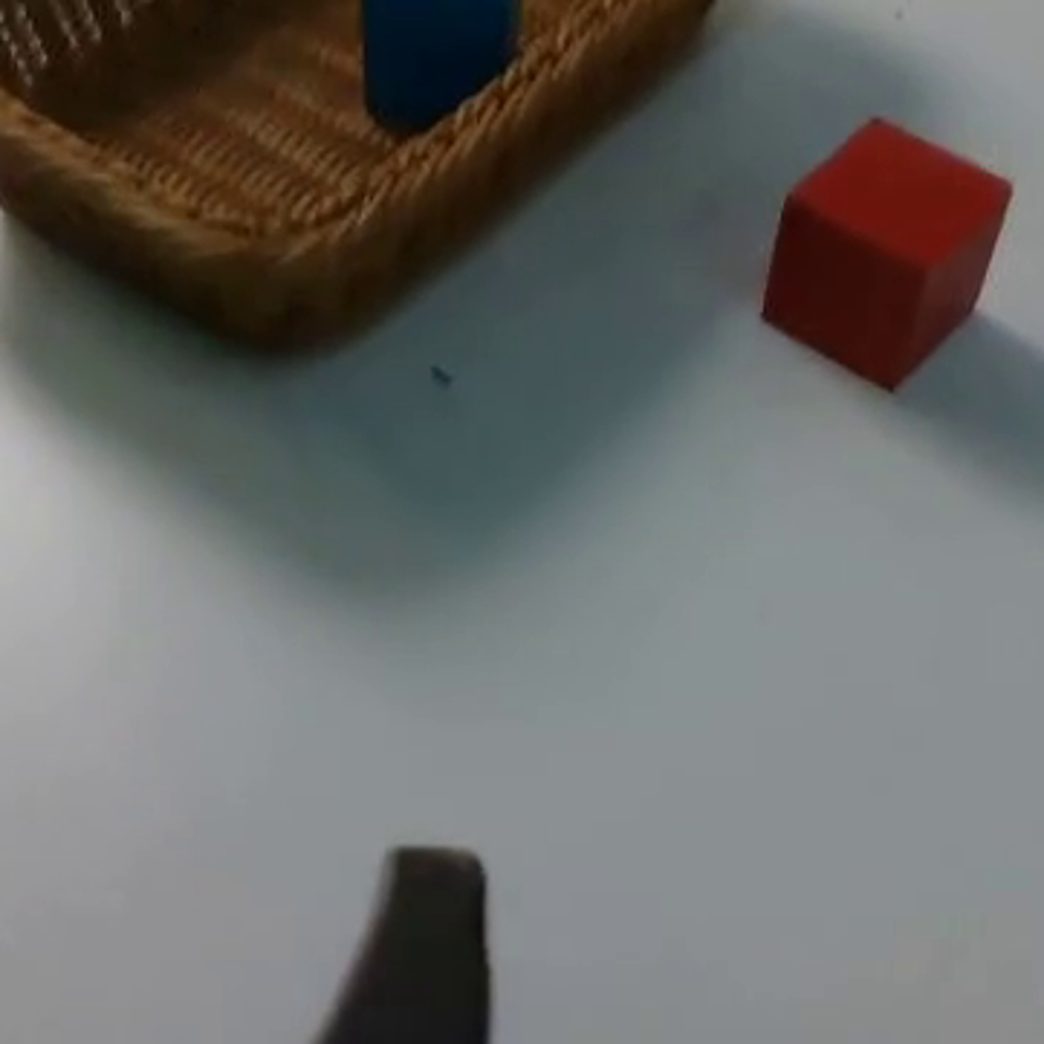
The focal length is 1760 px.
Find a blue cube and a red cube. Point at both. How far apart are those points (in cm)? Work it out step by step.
Blue cube: pixel (438, 4), depth ≈ 57.7 cm
Red cube: pixel (880, 244), depth ≈ 51.2 cm
Offset in the image plane ≈ 15.4 cm
Depth offset = 57.7 - 51.2 = 6.5 cm
Distance = √(offset in the image plane² + depth offset²) = √(15.4² + 6.5²) = 16.7 cm
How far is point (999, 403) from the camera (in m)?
0.540
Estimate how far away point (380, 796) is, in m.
0.452
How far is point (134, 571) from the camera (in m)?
0.501
